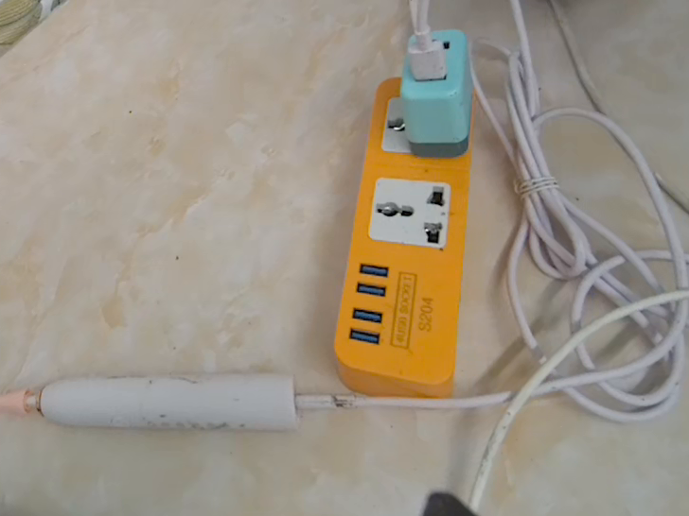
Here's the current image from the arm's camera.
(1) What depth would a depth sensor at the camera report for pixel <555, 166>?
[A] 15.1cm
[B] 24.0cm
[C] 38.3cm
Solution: [C] 38.3cm
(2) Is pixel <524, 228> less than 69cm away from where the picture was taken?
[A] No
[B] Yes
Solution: [B] Yes
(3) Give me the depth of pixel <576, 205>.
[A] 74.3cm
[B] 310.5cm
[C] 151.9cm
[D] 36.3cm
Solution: [D] 36.3cm
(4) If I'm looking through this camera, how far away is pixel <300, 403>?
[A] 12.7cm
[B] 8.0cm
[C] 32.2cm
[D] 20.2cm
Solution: [C] 32.2cm
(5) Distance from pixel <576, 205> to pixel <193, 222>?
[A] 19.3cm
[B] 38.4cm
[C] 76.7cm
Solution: [A] 19.3cm
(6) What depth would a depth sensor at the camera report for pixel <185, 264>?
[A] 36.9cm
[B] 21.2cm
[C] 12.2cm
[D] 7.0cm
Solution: [A] 36.9cm
